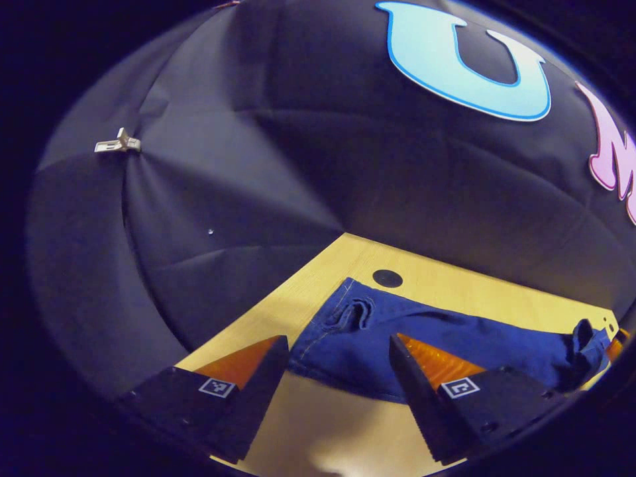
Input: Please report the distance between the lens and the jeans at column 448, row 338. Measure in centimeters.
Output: It's roughly 21.4 centimeters from the lens.
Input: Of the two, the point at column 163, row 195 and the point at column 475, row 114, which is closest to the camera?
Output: The point at column 475, row 114, by the look of it.
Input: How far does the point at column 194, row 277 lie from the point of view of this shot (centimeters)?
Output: Maybe 43.9 centimeters.
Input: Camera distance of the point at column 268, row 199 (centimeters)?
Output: It's 44.0 centimeters away.
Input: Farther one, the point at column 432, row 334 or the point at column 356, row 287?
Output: The point at column 356, row 287 is deeper.
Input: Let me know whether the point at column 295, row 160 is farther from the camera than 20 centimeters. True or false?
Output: True
